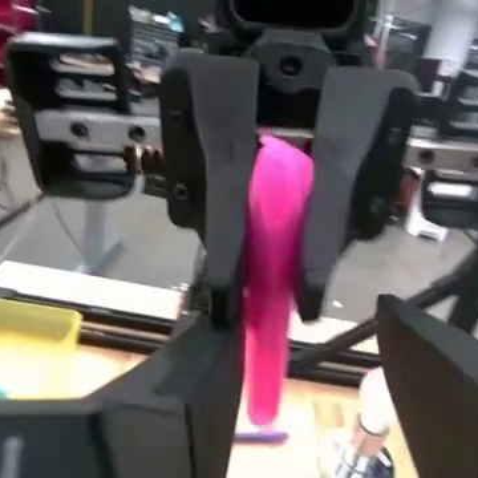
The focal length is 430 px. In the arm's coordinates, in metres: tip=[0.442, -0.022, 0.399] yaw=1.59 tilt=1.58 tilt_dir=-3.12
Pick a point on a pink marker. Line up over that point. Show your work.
Pink marker: pixel (282, 177)
Going straight down, the gripper lands at: (315, 317)
Error right in the image ≈ -0.016 m
Error up in the image ≈ -0.006 m (measured in the arm's xy plane; from this camera angle, the point appears above the landing spot)
Image right, in the arm's axes = (cos(yaw), sin(yaw)) = (cos(1.59), sin(1.59)) = (-0.019, 1.000)
Image up, in the arm's axes = (-sin(yaw), cos(yaw)) = (-1.000, -0.019)
Move = error right × image right + error up × image up = -0.016 × (-0.019, 1.000) + (-0.006) × (-1.000, -0.019) = (0.006, -0.016) m
Goal = tip + move = (0.442, -0.022) + (0.006, -0.016) = (0.448, -0.038) m
Distance to move = √(0.006² + (-0.016)²) = 0.017 m
Already lined up (within 0.02 m)? 0.017 < 0.02, so yes
